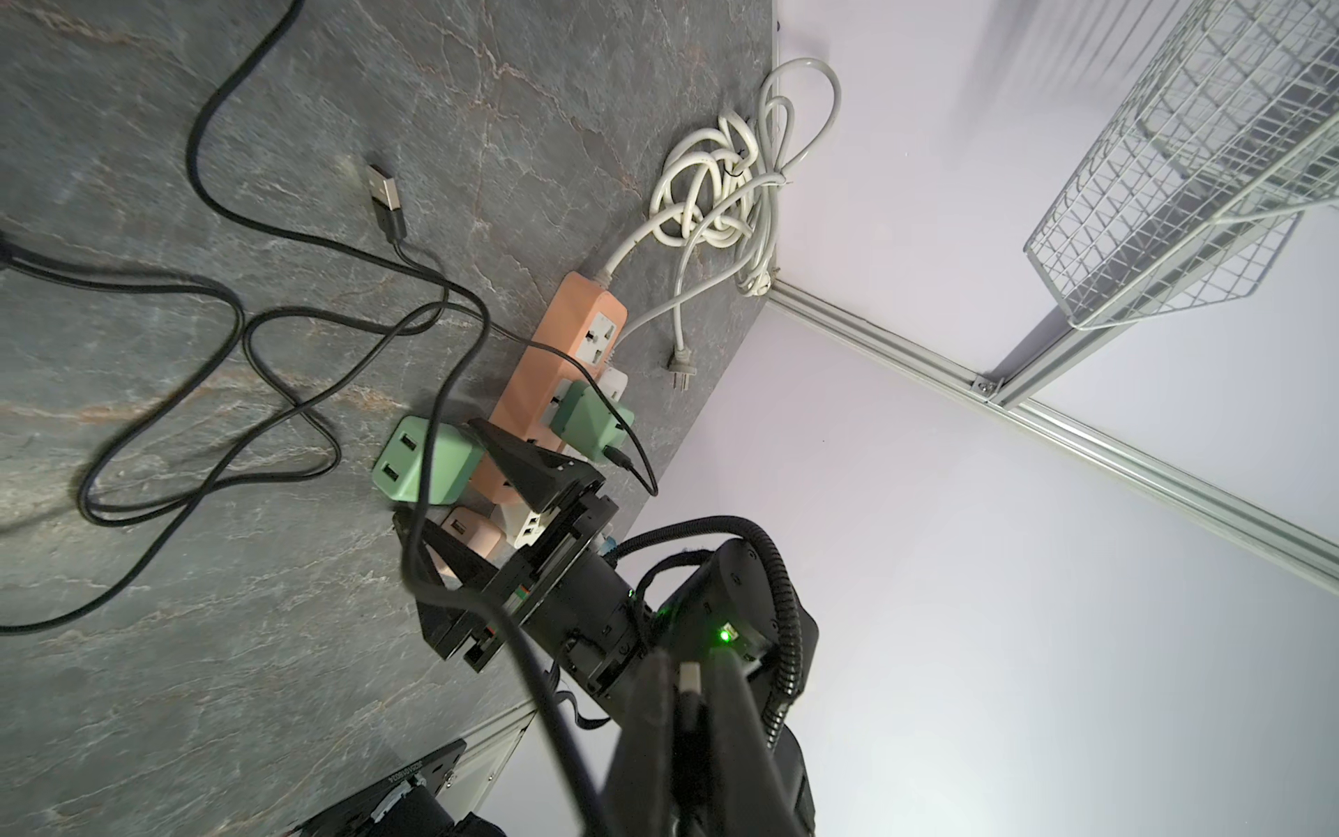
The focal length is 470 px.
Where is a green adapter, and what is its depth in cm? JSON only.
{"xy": [583, 423], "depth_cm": 32.6}
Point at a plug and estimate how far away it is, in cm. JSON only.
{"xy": [383, 190], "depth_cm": 18.9}
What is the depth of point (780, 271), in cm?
81.4
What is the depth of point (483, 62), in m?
0.212
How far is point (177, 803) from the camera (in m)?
0.257
